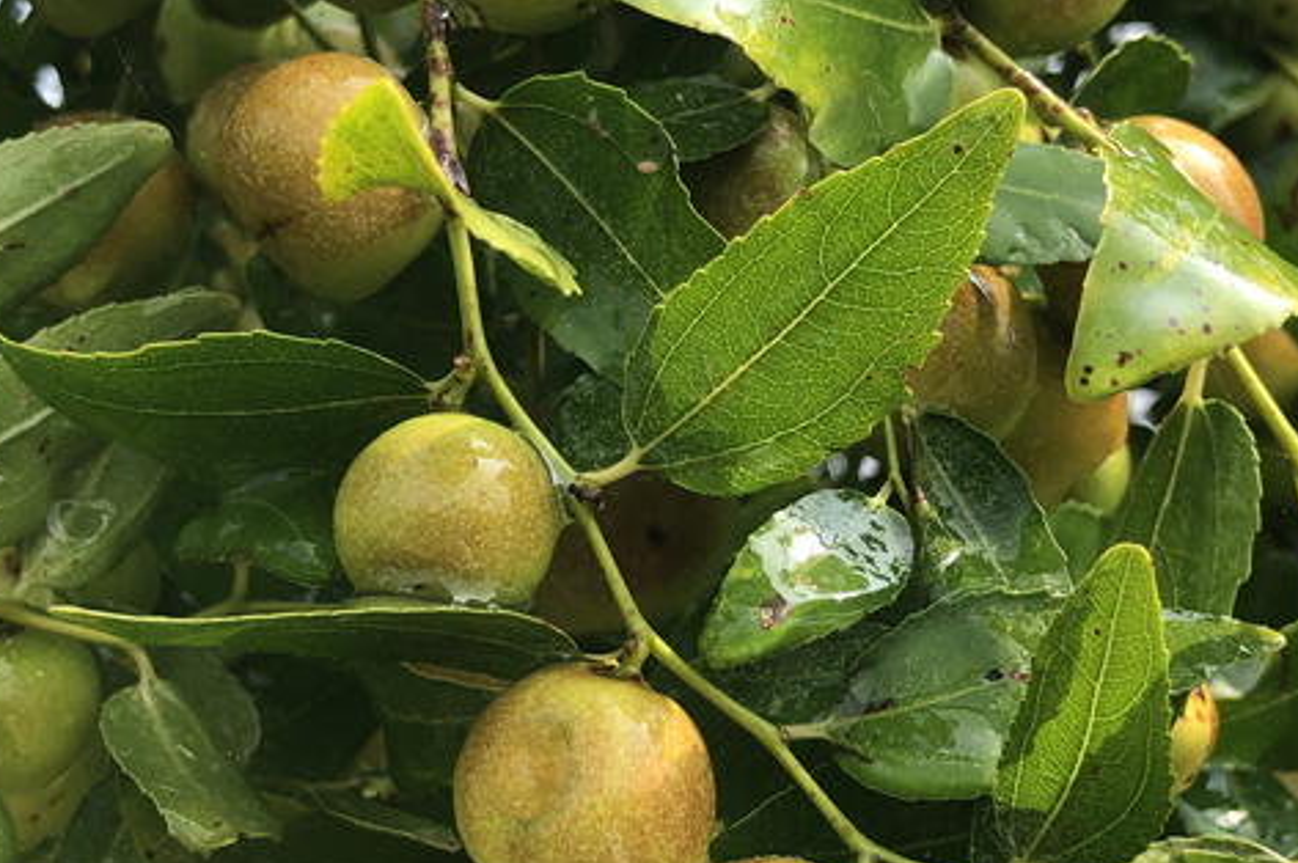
So how far away from us is the spot at pixel (x=730, y=122) in this picture? [centimetres] Leave out the unit.
Answer: 30.7
Between the unripe green fruit at (x=587, y=795) and the glossy green leaf at (x=815, y=311), what's the distance? [centimetres] Leave out the unit.
Answer: 5.1
How far does the camera sit from the glossy green leaf at (x=815, y=311)? [centimetres] Leave out the unit.
Answer: 27.4
Of the spot at pixel (x=119, y=75) and the spot at pixel (x=812, y=306), which lies nearer to the camera?
Answer: spot at pixel (x=812, y=306)
From this vantage point, how far off is the unripe green fruit at (x=587, y=795)? [centimetres] Leave out the unit.
Answer: 26.5
Please tell me the depth of the spot at pixel (x=642, y=438) as seen from the camera. [centimetres] Leave out the unit.
Answer: 28.5
